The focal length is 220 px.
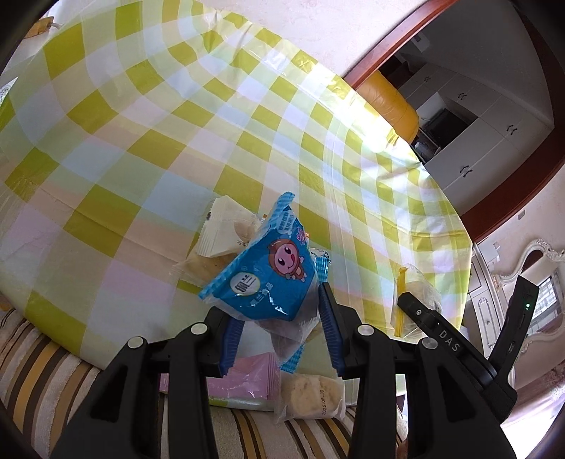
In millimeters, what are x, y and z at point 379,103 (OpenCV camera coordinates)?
(617, -840, 1112)

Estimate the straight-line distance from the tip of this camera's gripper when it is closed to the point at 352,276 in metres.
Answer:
0.187

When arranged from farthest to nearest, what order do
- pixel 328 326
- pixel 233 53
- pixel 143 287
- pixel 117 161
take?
pixel 233 53 > pixel 117 161 > pixel 143 287 > pixel 328 326

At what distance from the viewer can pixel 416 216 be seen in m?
0.504

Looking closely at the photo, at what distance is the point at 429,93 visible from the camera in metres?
2.143

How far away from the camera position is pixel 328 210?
1.119 ft

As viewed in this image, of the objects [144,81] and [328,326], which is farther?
[144,81]

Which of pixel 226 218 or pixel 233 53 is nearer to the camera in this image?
pixel 226 218

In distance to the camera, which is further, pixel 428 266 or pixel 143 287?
pixel 428 266

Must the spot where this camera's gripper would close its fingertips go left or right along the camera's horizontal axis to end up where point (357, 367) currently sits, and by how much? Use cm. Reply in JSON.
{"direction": "right", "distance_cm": 2.6}

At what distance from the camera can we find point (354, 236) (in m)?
0.352

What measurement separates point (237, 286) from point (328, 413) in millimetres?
154

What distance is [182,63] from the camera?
10.39 inches

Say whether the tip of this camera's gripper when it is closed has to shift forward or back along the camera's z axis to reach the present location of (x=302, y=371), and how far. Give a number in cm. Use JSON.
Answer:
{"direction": "forward", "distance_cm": 4.0}

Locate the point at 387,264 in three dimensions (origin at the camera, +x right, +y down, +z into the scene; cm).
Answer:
(19.4, 5.6, 37.3)

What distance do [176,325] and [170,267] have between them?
1.83 inches

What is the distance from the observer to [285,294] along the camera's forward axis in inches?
3.75

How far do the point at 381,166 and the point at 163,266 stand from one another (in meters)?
0.562

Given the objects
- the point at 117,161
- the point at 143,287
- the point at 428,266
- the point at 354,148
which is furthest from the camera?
the point at 354,148

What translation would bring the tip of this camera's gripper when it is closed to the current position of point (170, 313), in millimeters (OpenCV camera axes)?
(-83, 23, 6)

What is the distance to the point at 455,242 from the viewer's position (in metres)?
0.424

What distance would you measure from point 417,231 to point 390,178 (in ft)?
0.518

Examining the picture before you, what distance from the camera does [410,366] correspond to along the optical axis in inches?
2.39

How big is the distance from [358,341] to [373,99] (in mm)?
1466

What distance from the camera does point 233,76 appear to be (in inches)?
13.83

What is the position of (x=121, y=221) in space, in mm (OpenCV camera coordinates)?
(-135, -11, 144)

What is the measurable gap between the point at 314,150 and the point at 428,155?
254.0 centimetres
